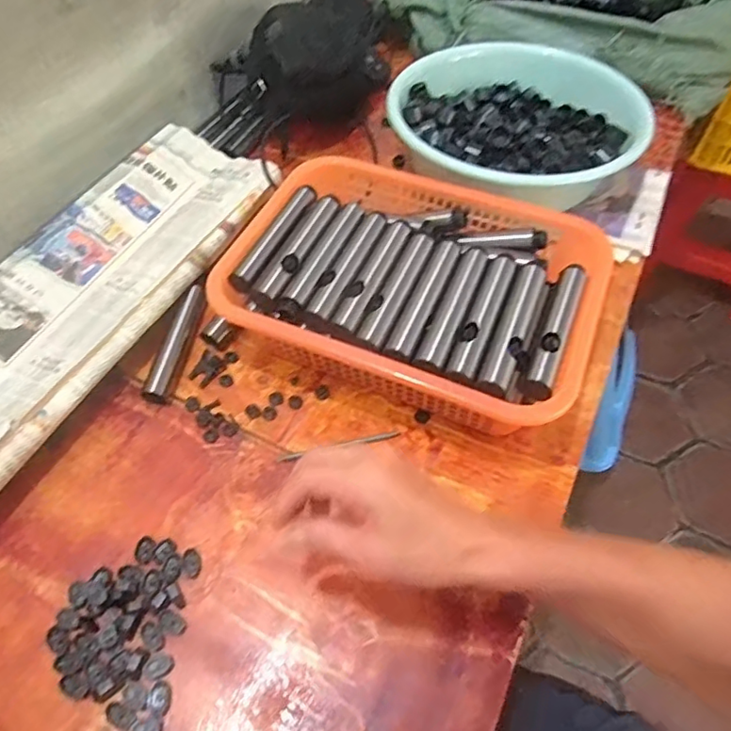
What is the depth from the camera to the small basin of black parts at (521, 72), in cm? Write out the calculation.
Opposite edges: (390, 84), (646, 151)
Physical size across the line of sight ≈ 32.8 cm
Size in the image = sqrt((646 - 390)^2 + (151 - 84)^2) = 265 px
Focal length ≈ 560 px
Distance from the camera = focal length * physical size / size in the image = 560 * 32.8 / 265 = 69.3 cm
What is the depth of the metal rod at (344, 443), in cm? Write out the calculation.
Opposite edges: (277, 460), (401, 432)
Physical size across the line of sight ≈ 11.9 cm
Size in the image = sqrt((401 - 277)^2 + (460 - 432)^2) = 127 px
Distance from the camera = focal length * physical size / size in the image = 560 * 11.9 / 127 = 52.5 cm
